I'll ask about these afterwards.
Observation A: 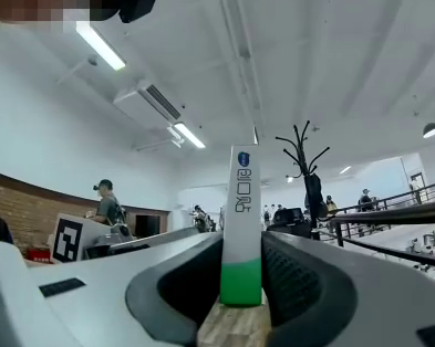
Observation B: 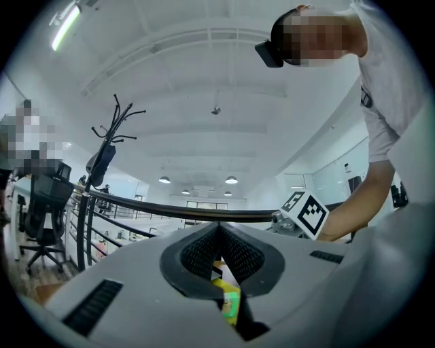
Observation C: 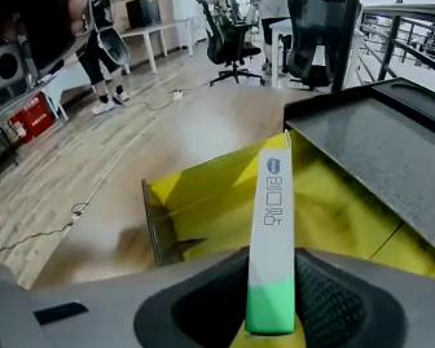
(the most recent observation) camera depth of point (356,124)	0.17 meters
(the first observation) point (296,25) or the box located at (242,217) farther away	Point (296,25)
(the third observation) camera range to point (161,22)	3.18 meters
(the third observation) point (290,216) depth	0.11 meters
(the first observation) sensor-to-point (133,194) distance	4.30 meters
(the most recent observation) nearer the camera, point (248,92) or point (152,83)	Point (248,92)
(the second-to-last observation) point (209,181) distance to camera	6.95 meters
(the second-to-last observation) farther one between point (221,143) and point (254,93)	Point (221,143)
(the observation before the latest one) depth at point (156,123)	3.29 meters
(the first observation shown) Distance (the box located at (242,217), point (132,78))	3.58 meters
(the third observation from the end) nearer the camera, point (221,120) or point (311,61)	Point (311,61)
